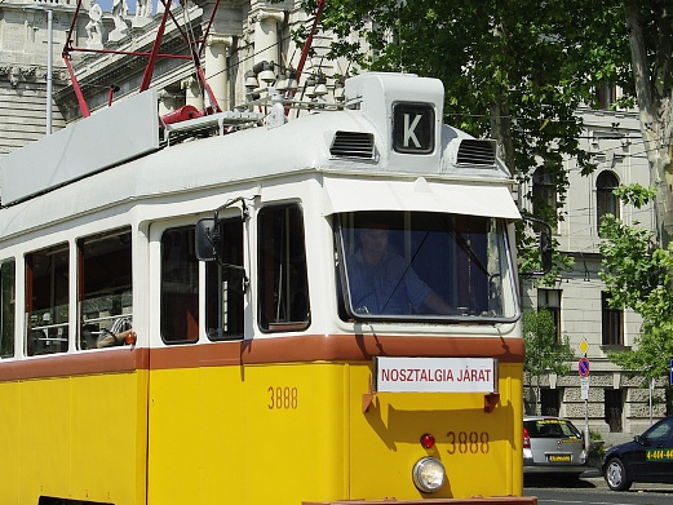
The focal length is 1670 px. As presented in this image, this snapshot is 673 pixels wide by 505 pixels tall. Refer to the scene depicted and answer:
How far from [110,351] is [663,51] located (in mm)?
21842

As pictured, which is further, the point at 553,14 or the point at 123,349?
the point at 553,14

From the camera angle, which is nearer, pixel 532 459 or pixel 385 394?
pixel 385 394

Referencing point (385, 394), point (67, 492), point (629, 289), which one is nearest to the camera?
point (385, 394)

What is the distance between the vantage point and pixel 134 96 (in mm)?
13817

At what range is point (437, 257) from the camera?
1161cm

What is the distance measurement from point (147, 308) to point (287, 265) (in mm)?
1585

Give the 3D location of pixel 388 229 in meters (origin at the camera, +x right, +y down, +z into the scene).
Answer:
(0.35, -0.16, 11.40)

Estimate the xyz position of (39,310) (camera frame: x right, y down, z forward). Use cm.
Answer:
(-259, 51, 1449)

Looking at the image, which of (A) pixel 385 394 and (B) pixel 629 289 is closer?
(A) pixel 385 394

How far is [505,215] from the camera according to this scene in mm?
11877

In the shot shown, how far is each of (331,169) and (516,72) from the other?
24.3 metres

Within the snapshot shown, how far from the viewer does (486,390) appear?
11598 millimetres

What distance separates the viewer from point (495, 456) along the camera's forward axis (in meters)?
11.7

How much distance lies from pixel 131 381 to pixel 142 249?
996 mm

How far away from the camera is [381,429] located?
36.6 feet

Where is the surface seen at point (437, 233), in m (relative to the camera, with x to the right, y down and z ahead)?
(0.70, -0.14, 11.60)

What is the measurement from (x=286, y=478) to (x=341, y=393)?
2.37 feet

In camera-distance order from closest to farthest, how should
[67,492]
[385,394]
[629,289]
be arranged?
[385,394] < [67,492] < [629,289]

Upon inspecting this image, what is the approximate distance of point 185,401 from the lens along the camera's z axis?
39.8ft

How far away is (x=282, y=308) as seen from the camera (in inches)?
448

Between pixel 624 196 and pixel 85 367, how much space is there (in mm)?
18016

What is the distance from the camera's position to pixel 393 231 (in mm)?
11418
